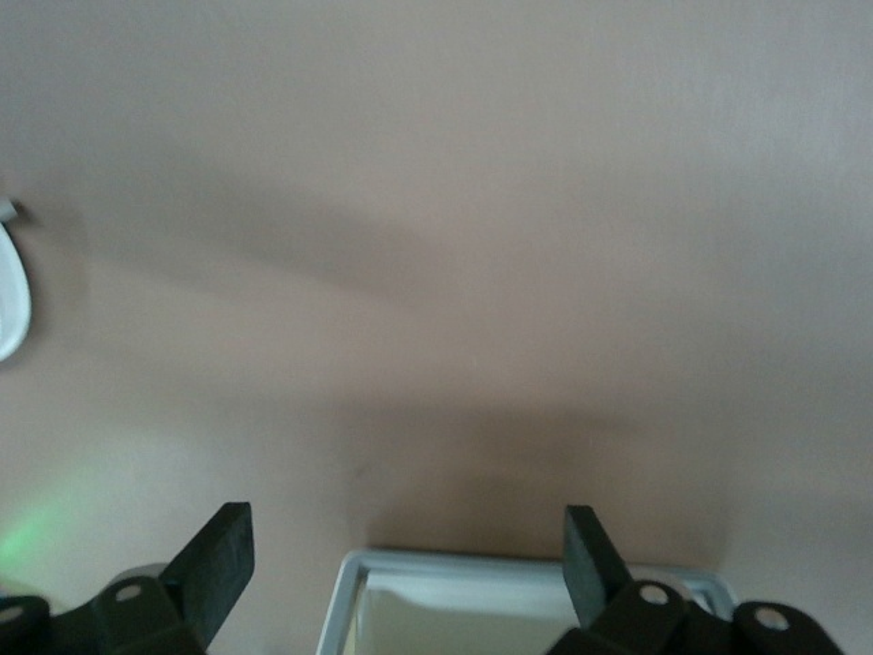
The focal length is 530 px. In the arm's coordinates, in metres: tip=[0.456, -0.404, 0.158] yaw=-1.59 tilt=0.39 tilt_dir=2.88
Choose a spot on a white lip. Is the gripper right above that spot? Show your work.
White lip: pixel (14, 280)
Going straight down, the gripper lands at: (449, 313)
Error right in the image: about -0.267 m
Error up in the image: about 0.019 m
Image right, in the arm's axes = (cos(yaw), sin(yaw)) = (cos(-1.59), sin(-1.59)) = (-0.019, -1.000)
Image up, in the arm's axes = (-sin(yaw), cos(yaw)) = (1.000, -0.019)
Move = error right * image right + error up * image up = -0.267 * (-0.019, -1.000) + 0.019 * (1.000, -0.019) = (0.024, 0.267) m
New position = tip + move = (0.456, -0.404) + (0.024, 0.267) = (0.480, -0.137) m
Length of the move = sqrt(0.024^2 + 0.267^2) = 0.268 m
Lined up (within 0.02 m)? 0.268 >= 0.02, so no
